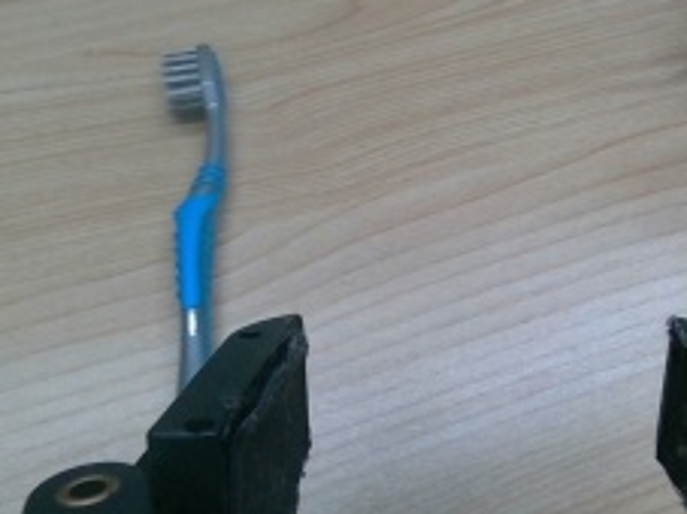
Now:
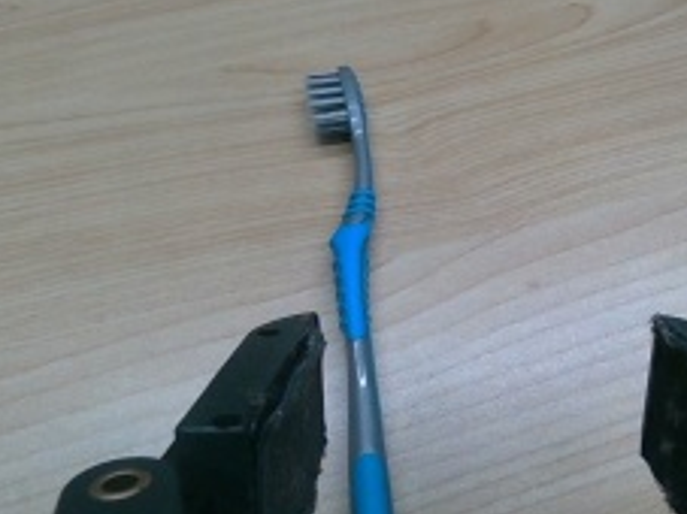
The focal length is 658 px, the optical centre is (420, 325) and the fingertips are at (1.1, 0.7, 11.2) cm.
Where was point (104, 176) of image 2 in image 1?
out of view
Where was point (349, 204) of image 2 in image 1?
[197, 177]
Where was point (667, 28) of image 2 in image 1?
[542, 2]
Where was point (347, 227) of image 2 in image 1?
[192, 199]
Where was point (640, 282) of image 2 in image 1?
[497, 246]
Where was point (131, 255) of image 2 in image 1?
out of view
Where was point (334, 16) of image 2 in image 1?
[204, 0]
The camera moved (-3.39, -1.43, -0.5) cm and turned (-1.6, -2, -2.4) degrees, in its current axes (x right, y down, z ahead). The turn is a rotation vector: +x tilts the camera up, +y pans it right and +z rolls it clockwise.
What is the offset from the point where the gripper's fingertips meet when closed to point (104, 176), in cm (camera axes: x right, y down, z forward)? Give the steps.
Match in image 1: out of view, so can't triangulate
Depth ≈ 20.3 cm
Right of the camera = (x - centre x) × depth / focal length = (104 - 420) × 20.3 / 658 = -9.7 cm
Down from the camera = (y - centre y) × depth / focal length = (176 - 325) × 20.3 / 658 = -4.6 cm
From the fingertips = (right, down, depth) - fingertips = (-9.7, -4.6, 20.3) - (1.1, 0.7, 11.2) = (-10.8, -5.3, 9.1) cm
Between the fingers? no
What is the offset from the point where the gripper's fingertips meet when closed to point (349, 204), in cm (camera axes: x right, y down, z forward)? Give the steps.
Match in image 1: (197, 177)
Lens distortion: small
Without the rotation = (197, 177) rotated by (1.6, 2, 2.4) degrees = (228, 151)
Shift in x = 228 - 349 = -121 px
Pixels from centre = 228 - 420 = -192 px
Depth = (focal length × move right - pixels from centre × move ahead) / shift = (658 × (-3.39) - (-192) × (-0.5)) / (-121) = (-2230.62 - 96) / (-121) = -2326.62 / (-121) = 19.2 cm
Right of the camera = (x - centre x) × depth / focal length = (349 - 420) × 19.2 / 658 = -2.1 cm
Down from the camera = (y - centre y) × depth / focal length = (204 - 325) × 19.2 / 658 = -3.5 cm
From the fingertips = (right, down, depth) - fingertips = (-2.1, -3.5, 19.2) - (1.1, 0.7, 11.2) = (-3.2, -4.2, 8.0) cm
Between the fingers? no
